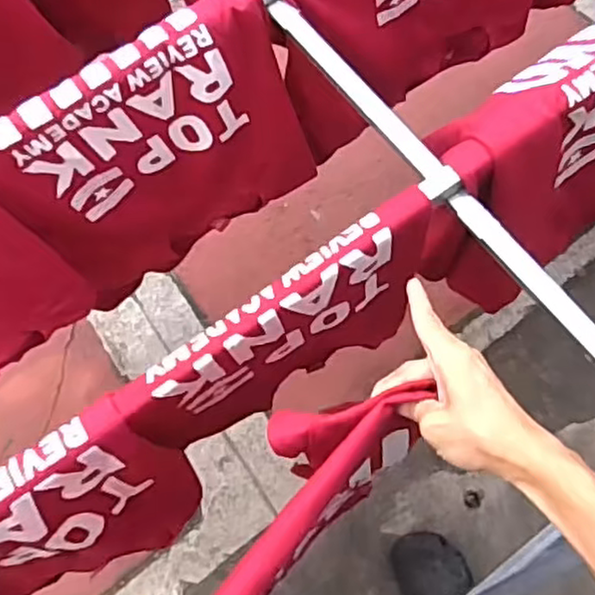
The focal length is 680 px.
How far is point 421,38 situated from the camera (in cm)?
90.9

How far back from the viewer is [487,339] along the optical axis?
122.4cm

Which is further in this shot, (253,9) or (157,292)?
(157,292)

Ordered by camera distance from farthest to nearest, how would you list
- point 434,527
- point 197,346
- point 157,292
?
point 157,292
point 434,527
point 197,346

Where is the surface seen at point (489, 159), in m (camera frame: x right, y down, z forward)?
(0.176, -0.127, 0.603)

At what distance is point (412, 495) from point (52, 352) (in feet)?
2.351

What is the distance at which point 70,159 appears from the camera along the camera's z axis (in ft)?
2.395

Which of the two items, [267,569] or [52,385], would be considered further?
[52,385]

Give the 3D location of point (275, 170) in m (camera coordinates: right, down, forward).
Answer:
(-0.030, -0.179, 0.945)

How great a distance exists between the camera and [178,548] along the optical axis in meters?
1.236

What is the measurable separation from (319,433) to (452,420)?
107mm

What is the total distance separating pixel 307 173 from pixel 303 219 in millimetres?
376

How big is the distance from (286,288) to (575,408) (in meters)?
0.792

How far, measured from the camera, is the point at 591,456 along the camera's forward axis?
116.6 cm

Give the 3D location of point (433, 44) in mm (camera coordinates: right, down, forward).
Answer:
(195, -364, 932)

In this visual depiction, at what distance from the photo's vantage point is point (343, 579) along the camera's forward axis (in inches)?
45.64

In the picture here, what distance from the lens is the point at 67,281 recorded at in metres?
0.874

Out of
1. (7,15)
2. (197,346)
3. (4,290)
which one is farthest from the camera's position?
(7,15)

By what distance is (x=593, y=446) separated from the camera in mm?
1162

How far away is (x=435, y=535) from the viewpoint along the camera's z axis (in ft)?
3.747

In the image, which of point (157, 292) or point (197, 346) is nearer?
point (197, 346)

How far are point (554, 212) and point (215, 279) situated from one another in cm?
74.4

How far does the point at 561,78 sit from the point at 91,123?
471mm
